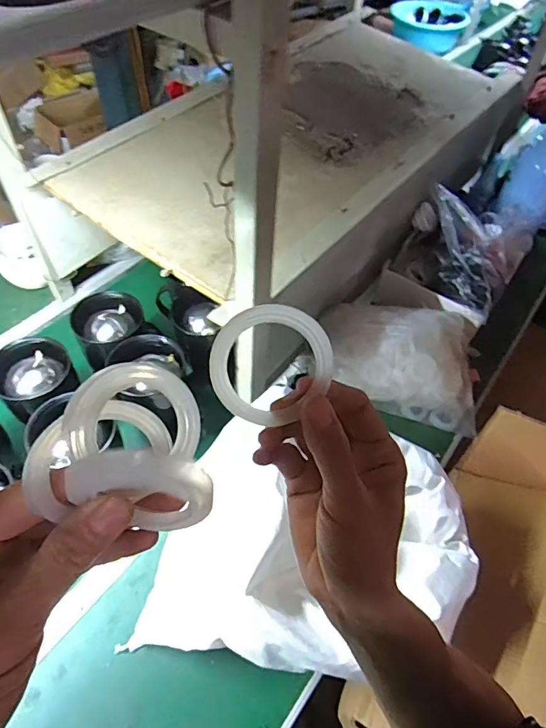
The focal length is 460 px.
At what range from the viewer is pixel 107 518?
0.18m

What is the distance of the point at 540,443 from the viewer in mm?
673

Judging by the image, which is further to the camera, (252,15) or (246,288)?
(246,288)

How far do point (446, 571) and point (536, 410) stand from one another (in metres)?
0.74

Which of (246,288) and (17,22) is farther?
(246,288)

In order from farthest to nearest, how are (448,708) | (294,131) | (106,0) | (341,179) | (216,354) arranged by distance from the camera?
(294,131)
(341,179)
(106,0)
(448,708)
(216,354)

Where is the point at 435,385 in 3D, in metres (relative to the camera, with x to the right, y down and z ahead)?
(0.319, 0.041, 0.899)

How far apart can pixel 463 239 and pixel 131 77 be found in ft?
3.56

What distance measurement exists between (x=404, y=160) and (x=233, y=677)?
3.224 feet

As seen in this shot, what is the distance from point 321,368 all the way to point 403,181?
30.20 inches

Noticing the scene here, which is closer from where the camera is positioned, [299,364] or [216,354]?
[216,354]

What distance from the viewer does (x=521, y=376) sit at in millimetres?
1142

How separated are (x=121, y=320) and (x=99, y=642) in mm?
539

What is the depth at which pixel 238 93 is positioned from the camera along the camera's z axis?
1.343ft

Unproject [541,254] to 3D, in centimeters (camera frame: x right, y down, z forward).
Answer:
(82.3, -33.4, 140.3)

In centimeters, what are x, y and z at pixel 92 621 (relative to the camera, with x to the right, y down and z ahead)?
(-27.7, 39.4, 70.2)

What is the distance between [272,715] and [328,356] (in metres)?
0.63

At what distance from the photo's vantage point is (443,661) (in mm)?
295

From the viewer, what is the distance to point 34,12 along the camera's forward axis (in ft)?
1.03

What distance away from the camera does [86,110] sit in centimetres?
160.1

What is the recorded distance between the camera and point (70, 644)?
2.251 feet

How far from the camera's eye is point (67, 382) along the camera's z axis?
79.8 cm

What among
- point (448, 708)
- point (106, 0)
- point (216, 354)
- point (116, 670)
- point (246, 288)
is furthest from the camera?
point (116, 670)
